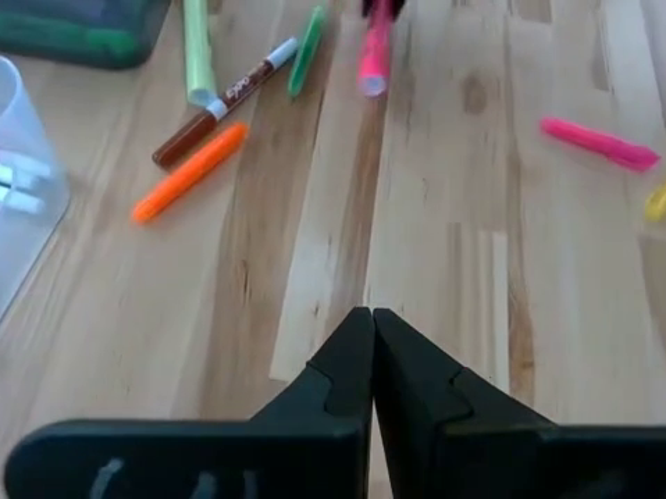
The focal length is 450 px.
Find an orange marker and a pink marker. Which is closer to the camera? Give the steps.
Orange marker: pixel (227, 141), depth ≈ 28.0 cm
Pink marker: pixel (631, 154), depth ≈ 32.4 cm
Depths: 28.0 < 32.4
Closer to the camera: orange marker
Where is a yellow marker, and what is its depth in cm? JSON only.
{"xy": [662, 196], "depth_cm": 31.0}
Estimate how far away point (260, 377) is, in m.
0.23
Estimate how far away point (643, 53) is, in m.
0.38
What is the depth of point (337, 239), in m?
0.27
